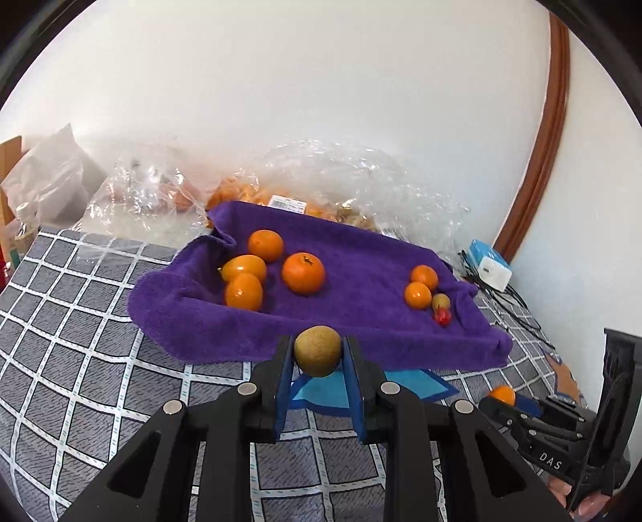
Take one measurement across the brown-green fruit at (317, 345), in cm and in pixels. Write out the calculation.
Real size ≈ 2.5 cm
Edge pixels: (317, 326), (317, 377)
Apparent size = 377 − 326 = 51 px
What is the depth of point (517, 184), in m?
0.503
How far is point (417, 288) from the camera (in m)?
0.275
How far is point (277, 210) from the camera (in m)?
0.324
